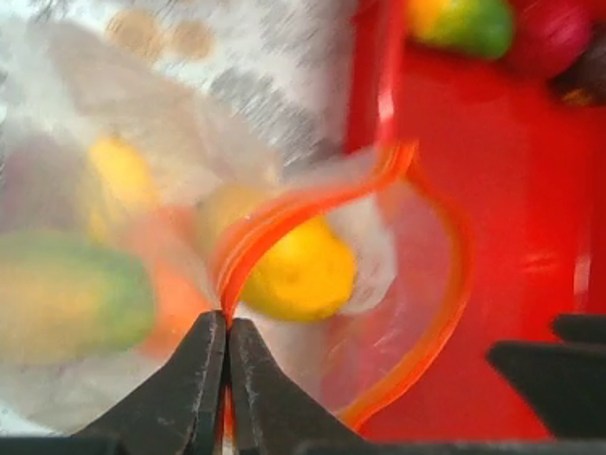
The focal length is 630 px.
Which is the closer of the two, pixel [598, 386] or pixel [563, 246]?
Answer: Pixel [598, 386] is in front.
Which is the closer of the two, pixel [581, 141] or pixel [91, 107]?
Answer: Pixel [91, 107] is in front.
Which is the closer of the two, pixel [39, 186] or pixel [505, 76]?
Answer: Pixel [39, 186] is in front.
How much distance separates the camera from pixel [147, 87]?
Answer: Looks like 42.5 cm.
